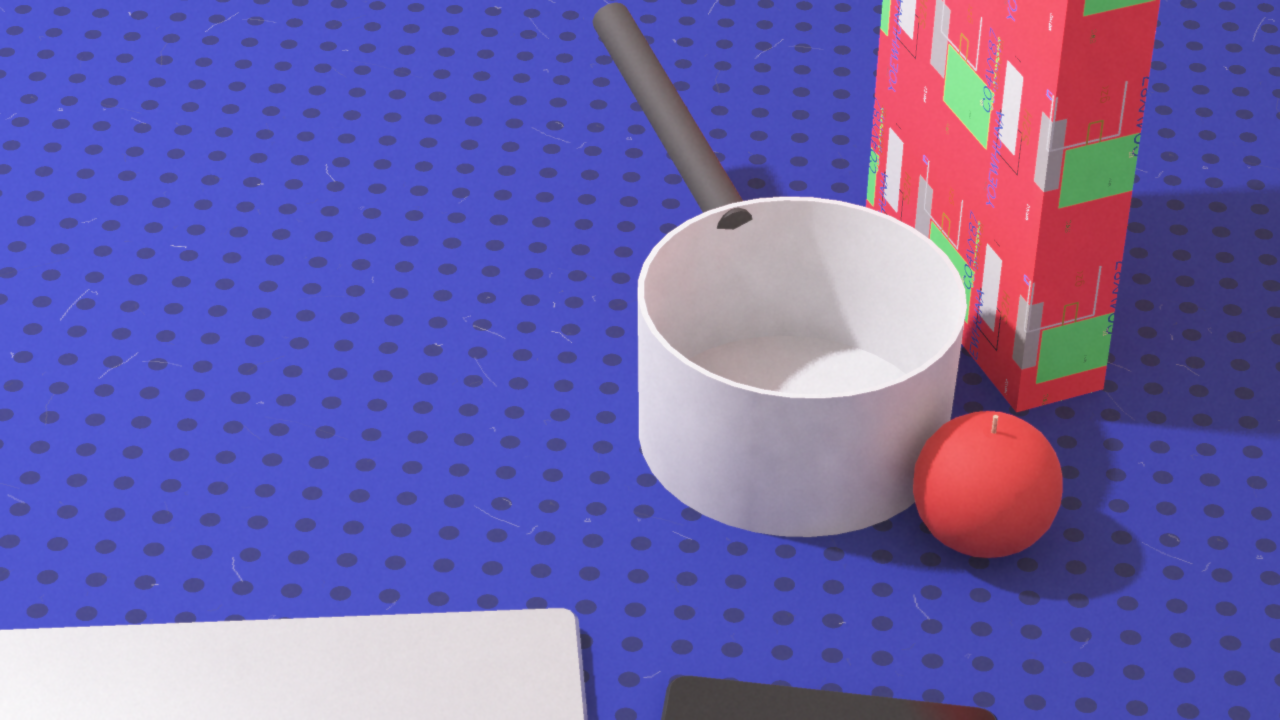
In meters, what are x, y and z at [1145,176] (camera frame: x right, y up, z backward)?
(0.302, 0.110, -1.870)

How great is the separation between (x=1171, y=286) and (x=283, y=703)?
0.59 metres

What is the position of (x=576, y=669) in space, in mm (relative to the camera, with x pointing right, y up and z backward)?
(-31, -150, -1519)

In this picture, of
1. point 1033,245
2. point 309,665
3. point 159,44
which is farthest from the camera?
point 159,44

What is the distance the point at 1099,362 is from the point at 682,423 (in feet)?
0.82

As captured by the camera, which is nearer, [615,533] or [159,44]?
[615,533]

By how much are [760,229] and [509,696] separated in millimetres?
325

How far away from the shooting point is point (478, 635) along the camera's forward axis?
1.54 meters

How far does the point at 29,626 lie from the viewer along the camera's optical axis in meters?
1.55

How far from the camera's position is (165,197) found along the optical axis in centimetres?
183.4

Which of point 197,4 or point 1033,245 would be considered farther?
point 197,4

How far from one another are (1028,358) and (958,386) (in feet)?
0.18

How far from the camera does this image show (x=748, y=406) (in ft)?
5.13

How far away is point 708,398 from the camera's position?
1.57 meters

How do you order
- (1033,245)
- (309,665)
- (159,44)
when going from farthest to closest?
(159,44)
(1033,245)
(309,665)

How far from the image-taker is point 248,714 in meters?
1.49

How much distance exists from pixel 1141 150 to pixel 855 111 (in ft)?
0.57

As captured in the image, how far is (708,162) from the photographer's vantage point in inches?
66.86

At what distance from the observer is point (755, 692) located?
1.51m

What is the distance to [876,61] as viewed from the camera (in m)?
1.96

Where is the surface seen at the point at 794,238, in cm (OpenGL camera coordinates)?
(8.4, 6.6, -169.8)

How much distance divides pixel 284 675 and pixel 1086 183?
1.574 ft
